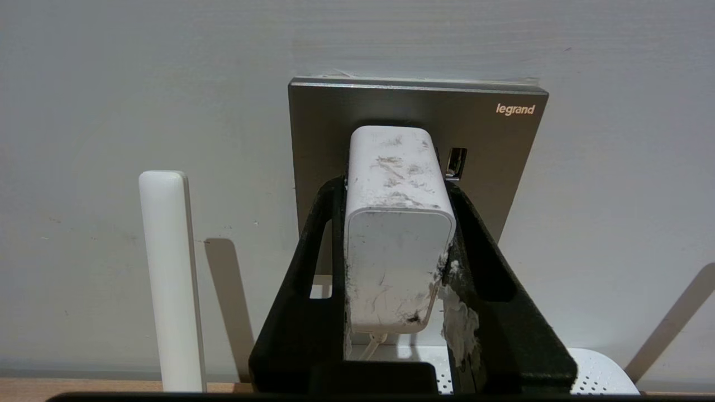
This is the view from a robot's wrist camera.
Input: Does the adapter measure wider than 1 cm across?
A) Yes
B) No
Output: A) Yes
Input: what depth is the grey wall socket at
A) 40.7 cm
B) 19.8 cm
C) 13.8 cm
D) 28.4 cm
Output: C) 13.8 cm
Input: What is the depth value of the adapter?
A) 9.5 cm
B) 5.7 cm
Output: A) 9.5 cm
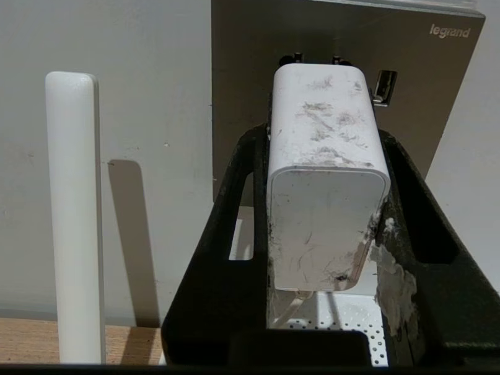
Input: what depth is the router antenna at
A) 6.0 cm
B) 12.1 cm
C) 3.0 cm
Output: B) 12.1 cm
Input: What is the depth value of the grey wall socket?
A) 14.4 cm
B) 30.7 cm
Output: A) 14.4 cm
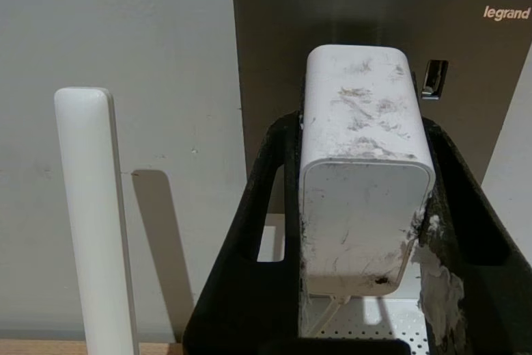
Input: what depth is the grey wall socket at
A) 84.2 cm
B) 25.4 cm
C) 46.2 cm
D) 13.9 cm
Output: D) 13.9 cm
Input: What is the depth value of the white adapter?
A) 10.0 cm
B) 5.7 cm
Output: A) 10.0 cm
